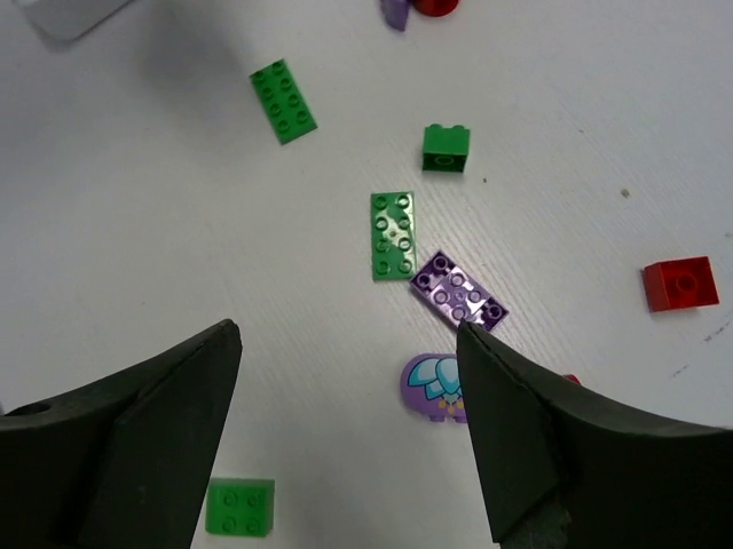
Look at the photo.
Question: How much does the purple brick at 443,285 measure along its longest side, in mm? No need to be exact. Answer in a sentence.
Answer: Tip to tip, the purple brick at 443,285 measures about 62 mm.

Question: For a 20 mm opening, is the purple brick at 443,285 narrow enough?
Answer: No

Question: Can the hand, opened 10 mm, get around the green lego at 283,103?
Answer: No

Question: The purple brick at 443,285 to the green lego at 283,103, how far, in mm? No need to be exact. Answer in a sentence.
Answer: A straight line from the purple brick at 443,285 to the green lego at 283,103 would be 190 mm long.

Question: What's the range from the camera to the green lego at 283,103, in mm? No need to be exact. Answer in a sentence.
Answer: The green lego at 283,103 is at a depth of 350 mm.

